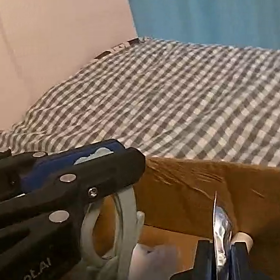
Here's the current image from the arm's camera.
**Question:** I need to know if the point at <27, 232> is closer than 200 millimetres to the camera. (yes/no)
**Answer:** yes

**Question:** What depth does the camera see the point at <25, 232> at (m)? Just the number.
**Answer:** 0.086

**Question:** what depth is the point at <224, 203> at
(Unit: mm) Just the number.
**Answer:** 217

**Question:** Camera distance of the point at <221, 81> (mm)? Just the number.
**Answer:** 474

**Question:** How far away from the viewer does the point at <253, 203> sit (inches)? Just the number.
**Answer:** 7.8

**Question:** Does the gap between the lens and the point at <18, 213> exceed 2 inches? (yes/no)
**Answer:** yes

